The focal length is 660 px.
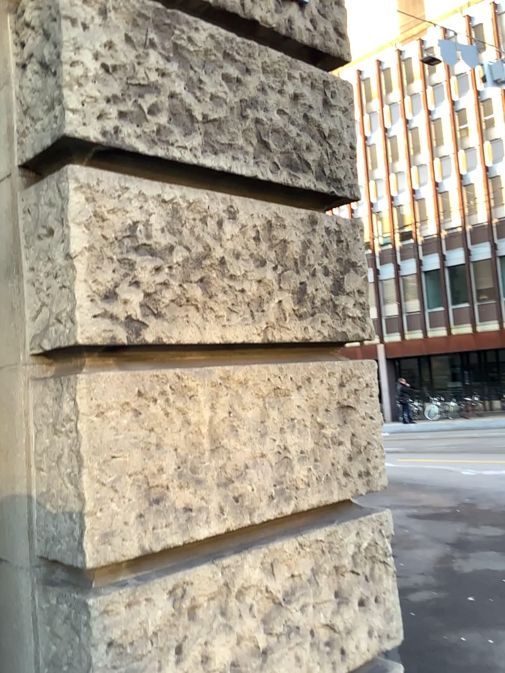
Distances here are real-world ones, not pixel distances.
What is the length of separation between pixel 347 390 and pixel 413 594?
3.45 meters

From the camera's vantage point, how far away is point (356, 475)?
2246mm

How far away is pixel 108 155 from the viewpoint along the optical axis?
1743 mm

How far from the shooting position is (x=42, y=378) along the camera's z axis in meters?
1.67

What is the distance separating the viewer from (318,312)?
2.15 metres

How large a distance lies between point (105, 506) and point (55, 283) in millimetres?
549

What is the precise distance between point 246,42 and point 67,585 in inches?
65.0

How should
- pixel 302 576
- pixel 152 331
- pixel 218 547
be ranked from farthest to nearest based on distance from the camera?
pixel 302 576, pixel 218 547, pixel 152 331

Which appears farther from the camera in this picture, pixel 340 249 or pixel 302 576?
pixel 340 249

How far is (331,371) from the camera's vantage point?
216 centimetres

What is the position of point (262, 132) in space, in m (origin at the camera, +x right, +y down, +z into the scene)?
(0.03, -0.64, 2.07)

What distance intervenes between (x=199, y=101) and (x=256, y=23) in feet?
1.34

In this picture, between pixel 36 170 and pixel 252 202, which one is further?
pixel 252 202

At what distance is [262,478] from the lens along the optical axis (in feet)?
6.27

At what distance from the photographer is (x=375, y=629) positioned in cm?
218

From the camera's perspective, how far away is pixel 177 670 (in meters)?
1.65

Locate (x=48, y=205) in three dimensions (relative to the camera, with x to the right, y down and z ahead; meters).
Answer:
(-0.51, -0.33, 1.66)

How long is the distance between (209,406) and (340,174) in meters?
1.00

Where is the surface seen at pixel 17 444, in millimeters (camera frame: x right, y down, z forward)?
(-618, 283, 1748)

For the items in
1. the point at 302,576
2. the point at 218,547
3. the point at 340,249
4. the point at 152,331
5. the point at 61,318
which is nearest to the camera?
the point at 61,318

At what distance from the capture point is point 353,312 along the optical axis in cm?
226

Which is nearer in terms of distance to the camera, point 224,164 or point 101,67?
point 101,67

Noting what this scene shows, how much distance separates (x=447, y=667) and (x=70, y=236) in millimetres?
3448
